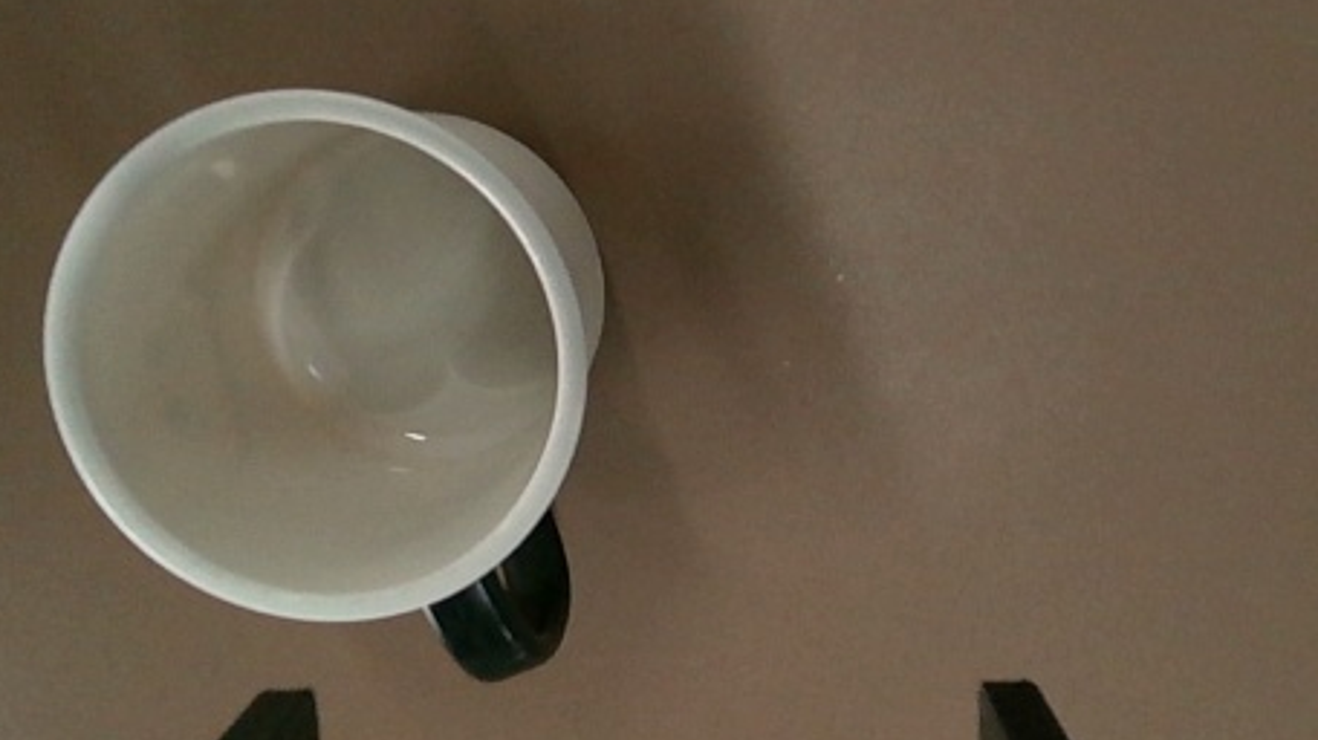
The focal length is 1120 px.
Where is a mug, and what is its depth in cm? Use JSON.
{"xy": [325, 302], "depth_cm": 27.9}
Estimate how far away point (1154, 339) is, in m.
0.28
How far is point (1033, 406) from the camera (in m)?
0.29
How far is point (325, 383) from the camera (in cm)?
28.2
